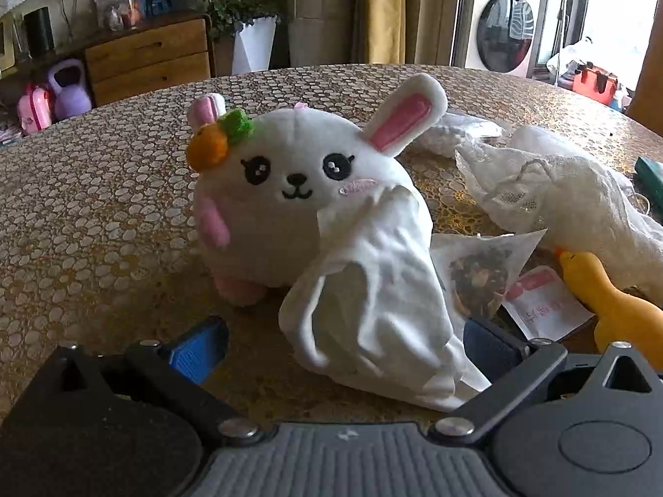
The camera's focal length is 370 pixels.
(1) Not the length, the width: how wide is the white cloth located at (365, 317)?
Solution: approx. 6.2 cm
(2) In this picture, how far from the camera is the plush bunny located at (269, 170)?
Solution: approx. 14.4 cm
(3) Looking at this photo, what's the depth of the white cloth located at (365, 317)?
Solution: approx. 13.0 cm
